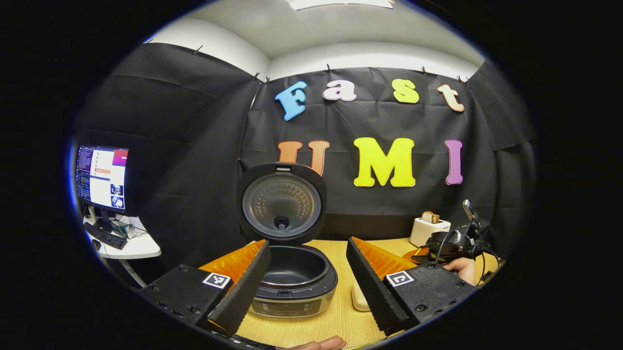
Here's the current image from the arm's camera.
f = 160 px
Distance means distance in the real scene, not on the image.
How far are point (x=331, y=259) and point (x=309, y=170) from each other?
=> 46 cm
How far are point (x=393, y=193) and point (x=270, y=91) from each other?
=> 119 cm
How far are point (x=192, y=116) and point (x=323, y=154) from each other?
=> 82 cm
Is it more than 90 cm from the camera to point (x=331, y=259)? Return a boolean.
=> false
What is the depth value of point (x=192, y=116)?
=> 63 cm
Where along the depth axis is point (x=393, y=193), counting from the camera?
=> 71 cm
